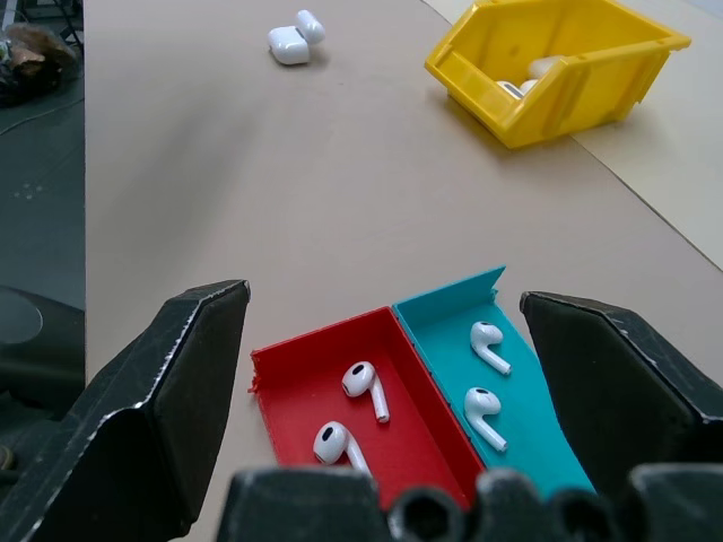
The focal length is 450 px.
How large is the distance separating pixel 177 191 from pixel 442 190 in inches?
7.34

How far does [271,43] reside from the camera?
16.83 inches

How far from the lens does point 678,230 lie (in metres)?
0.316

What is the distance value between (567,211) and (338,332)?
0.205 metres

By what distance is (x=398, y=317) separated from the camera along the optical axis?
0.219 m

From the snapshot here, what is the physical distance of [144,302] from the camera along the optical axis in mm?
249

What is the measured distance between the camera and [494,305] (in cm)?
25.8

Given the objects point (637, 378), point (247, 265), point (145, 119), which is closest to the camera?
point (637, 378)

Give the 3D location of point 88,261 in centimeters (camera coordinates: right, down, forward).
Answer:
(-15.9, -0.5, 26.3)

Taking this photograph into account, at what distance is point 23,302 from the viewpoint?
372 mm

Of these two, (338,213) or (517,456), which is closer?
(517,456)

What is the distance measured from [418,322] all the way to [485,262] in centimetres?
7.3

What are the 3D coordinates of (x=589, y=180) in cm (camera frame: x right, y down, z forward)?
(18.2, -7.0, 34.7)

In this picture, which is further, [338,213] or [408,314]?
[338,213]

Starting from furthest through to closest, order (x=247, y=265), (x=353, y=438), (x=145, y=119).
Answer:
(x=145, y=119) → (x=247, y=265) → (x=353, y=438)

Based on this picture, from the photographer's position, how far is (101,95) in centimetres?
37.8

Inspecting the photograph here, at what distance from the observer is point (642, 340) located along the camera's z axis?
0.229 feet

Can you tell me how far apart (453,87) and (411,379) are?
0.260 meters

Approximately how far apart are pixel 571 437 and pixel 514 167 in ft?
0.987

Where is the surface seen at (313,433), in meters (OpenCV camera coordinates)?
(-0.020, 0.076, 0.206)

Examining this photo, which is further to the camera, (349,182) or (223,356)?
(349,182)

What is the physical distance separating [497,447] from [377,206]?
0.173 meters

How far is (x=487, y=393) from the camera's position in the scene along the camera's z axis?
215 millimetres
